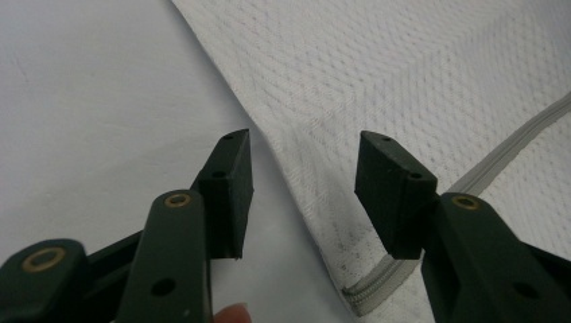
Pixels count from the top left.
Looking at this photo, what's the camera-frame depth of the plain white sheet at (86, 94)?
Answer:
104 mm
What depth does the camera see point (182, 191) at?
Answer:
73 mm
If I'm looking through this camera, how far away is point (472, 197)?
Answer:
74 mm
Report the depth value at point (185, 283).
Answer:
50 mm
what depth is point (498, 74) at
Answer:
185 mm
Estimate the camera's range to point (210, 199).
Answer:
74 mm
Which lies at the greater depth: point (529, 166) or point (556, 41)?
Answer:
point (556, 41)
